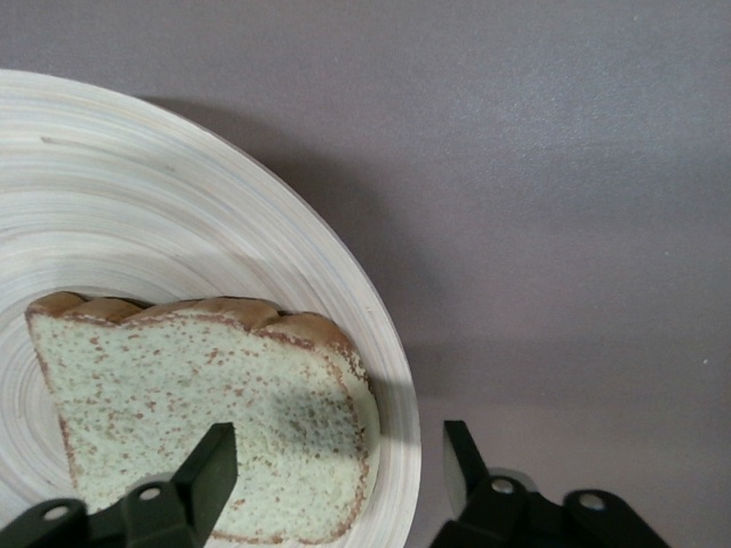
1. Q: in the end effector's frame, how should the end effector translate to align with the bread at column 141, row 379 (millimeters)?
left: 79 and up: 17
2. Q: in the end effector's frame, how should the end effector translate to align with the plate at column 128, row 202 (millimeters)?
left: 80 and up: 87
3. How far ahead along the tool axis is the bread at column 141, row 379 from the TCP (millimeters)? Just the number.
12
